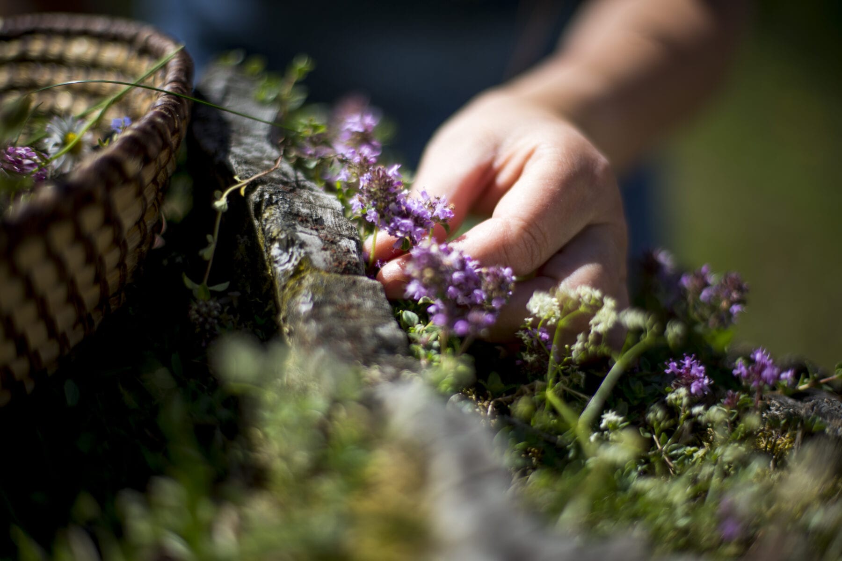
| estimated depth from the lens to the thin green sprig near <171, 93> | 31.0 cm. |
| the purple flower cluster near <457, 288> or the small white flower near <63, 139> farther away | The small white flower. |
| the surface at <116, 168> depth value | 25.3 cm. |
